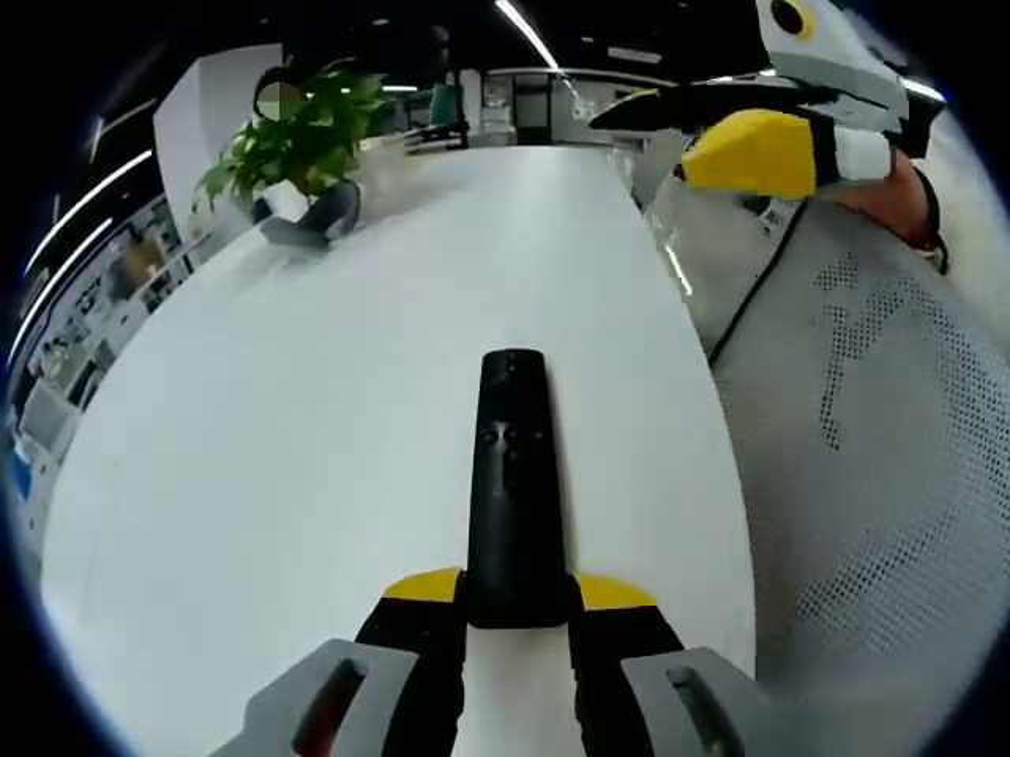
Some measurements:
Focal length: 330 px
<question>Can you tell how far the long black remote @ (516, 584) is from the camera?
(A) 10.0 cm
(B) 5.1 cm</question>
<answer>A</answer>
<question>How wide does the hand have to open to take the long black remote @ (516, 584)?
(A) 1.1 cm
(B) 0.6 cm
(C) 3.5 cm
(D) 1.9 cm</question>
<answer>C</answer>
